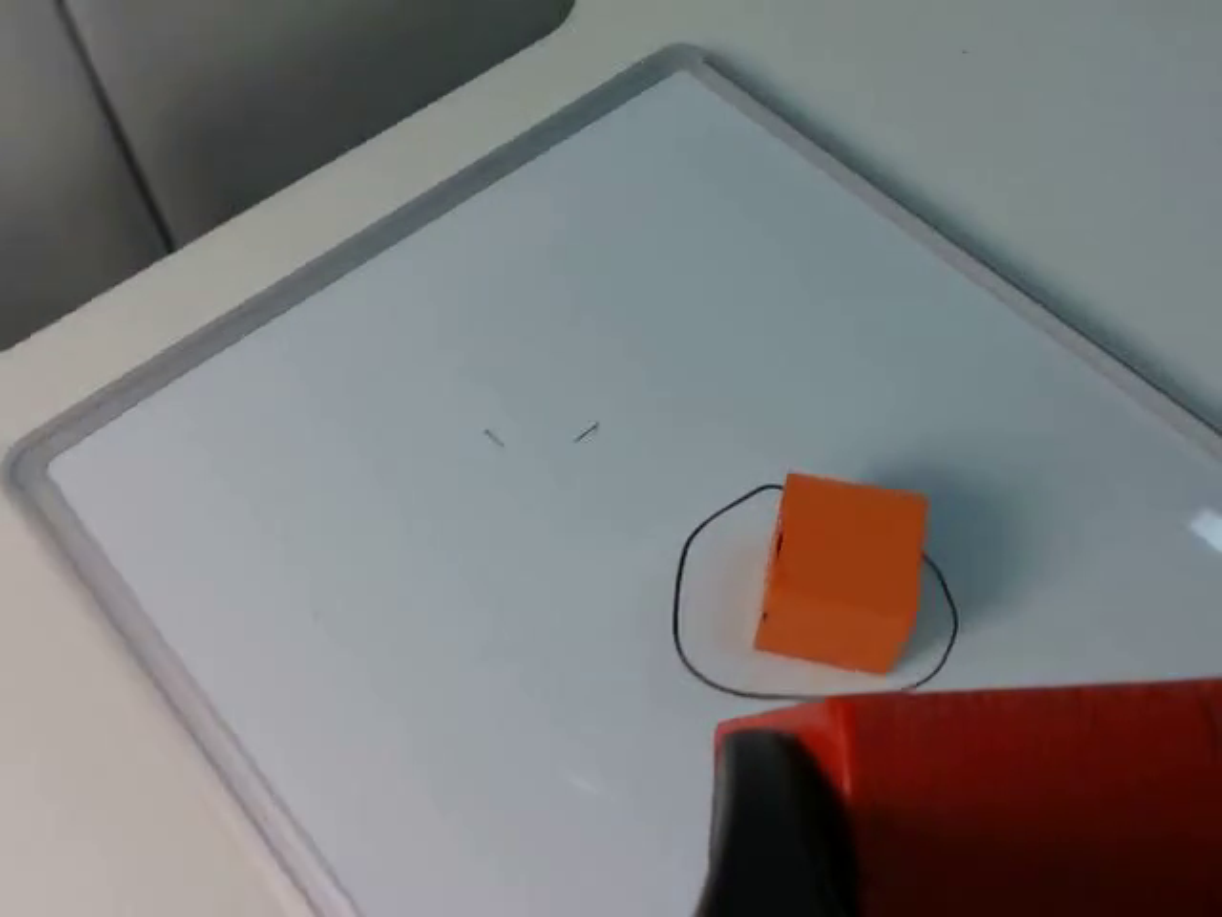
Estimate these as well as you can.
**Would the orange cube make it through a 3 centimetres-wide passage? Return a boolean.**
false

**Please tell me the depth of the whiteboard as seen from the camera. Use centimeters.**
47.7 centimetres

